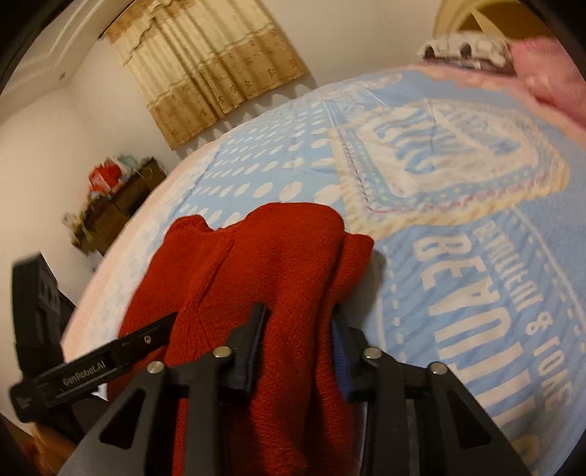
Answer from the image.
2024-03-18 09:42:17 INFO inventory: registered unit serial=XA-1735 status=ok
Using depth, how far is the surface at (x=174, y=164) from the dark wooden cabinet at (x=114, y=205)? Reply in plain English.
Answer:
911mm or so.
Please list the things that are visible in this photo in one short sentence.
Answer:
The photo shows a black gripper, a red cloth, a bed with a blue and white patterned cover, pillows, a gold-coloured curtain and a dark wooden cabinet with items on top.
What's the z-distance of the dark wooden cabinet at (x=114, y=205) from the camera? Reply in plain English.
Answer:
1489mm.
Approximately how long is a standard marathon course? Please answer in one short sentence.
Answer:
A standard marathon course is approximately 42.2 kilometres long.
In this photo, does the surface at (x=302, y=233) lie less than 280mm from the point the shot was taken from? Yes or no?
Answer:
Yes
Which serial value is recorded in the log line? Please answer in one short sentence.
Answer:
The recorded serial value is XA-1735.
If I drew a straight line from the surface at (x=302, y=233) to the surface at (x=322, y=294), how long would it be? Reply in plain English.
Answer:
43mm or so.
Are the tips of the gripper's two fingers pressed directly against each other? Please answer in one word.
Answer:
No
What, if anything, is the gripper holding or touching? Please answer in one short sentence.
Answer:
The gripper is holding a piece of red cloth.
